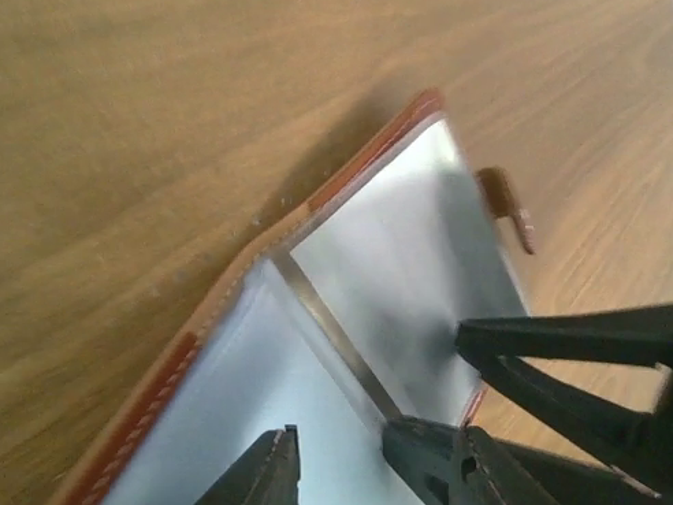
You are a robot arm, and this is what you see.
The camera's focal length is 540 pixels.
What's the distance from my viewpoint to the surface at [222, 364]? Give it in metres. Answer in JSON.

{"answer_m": 0.108}

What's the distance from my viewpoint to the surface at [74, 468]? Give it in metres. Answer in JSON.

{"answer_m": 0.100}

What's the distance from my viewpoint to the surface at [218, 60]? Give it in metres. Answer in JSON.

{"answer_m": 0.122}

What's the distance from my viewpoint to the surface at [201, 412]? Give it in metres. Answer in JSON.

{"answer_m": 0.104}

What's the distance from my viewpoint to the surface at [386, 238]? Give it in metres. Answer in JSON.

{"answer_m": 0.155}

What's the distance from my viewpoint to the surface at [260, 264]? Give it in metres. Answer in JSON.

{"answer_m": 0.126}

